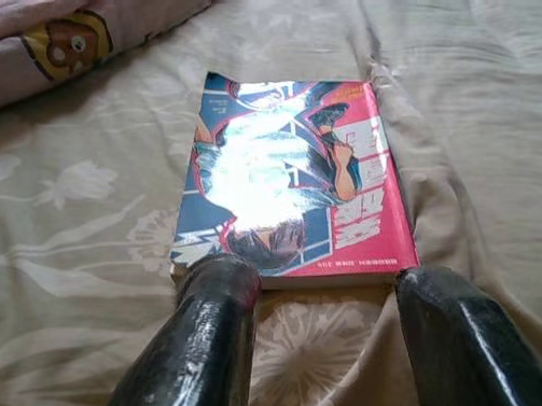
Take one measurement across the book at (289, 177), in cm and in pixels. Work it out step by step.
Actual span ≈ 13.0 cm
Opposite edges: (187, 173), (399, 182)
Span in pixels = √((399 − 187)² + (182 − 173)²) = 212 px
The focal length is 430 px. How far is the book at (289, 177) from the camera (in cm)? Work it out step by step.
Distance from the camera = focal length × actual span ÷ span in pixels = 430 × 13.0 ÷ 212 = 26.4 cm
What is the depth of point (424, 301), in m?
0.083
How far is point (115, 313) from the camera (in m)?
0.216
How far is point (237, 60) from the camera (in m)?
0.360
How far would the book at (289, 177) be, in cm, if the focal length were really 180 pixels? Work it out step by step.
Distance from the camera = focal length × actual span ÷ span in pixels = 180 × 13.0 ÷ 212 = 11.0 cm
